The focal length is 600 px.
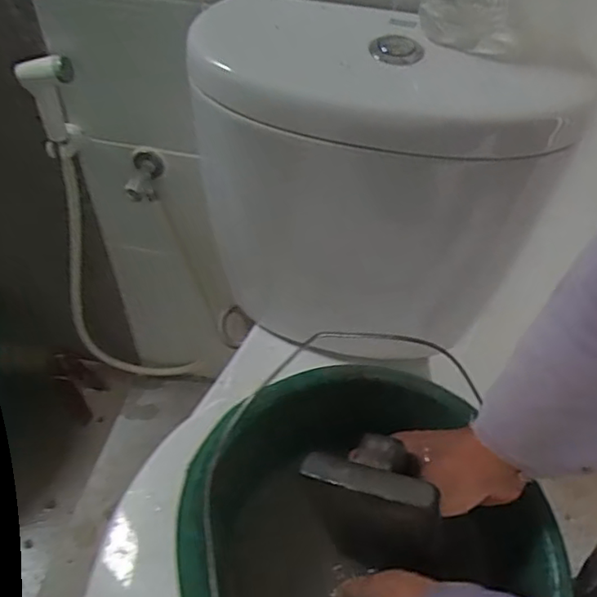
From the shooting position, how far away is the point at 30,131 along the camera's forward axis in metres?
0.733

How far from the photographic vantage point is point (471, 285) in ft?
2.349

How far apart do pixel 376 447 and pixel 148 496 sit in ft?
0.936

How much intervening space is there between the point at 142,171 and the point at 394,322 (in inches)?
14.39

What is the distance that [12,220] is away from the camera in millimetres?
839

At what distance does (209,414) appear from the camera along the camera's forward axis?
646 mm

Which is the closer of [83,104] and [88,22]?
[88,22]

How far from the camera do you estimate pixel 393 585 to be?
400 mm

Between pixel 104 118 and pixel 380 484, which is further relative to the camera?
pixel 104 118

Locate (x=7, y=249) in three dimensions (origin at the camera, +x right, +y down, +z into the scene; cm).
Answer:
(-42.7, -7.2, 88.0)

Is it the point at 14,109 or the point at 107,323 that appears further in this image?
the point at 107,323

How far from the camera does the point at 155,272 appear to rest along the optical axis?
36.36 inches

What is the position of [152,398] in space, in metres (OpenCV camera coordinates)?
(-0.263, 0.179, 1.078)

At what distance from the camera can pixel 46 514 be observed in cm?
95.5

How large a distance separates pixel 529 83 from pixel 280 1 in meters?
0.233

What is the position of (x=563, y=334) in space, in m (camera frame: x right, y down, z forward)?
(0.157, 0.021, 0.355)

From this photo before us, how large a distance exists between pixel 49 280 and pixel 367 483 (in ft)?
2.346

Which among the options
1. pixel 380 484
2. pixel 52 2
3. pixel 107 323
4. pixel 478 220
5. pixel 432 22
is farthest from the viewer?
pixel 107 323

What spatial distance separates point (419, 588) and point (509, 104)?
0.380 m

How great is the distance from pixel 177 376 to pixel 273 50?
704 mm

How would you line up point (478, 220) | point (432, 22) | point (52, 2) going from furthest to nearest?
1. point (478, 220)
2. point (52, 2)
3. point (432, 22)

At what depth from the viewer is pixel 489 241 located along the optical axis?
685mm

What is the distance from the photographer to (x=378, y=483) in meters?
0.398
